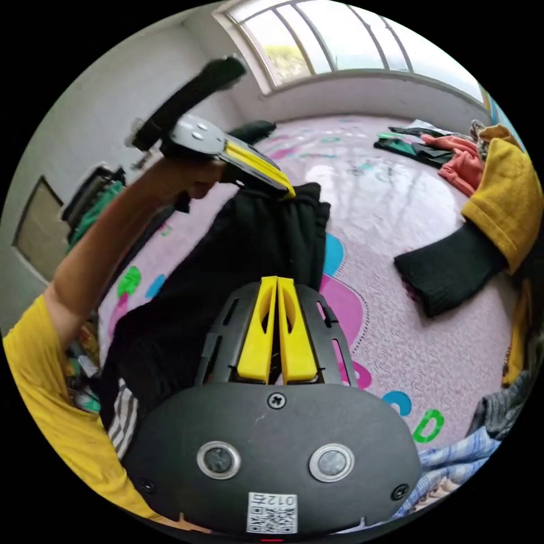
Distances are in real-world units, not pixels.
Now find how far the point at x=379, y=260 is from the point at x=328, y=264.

8.5 centimetres

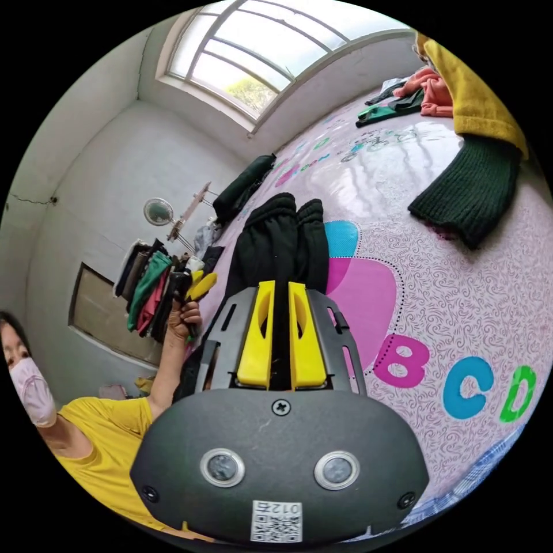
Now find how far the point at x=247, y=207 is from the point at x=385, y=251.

102.0 centimetres

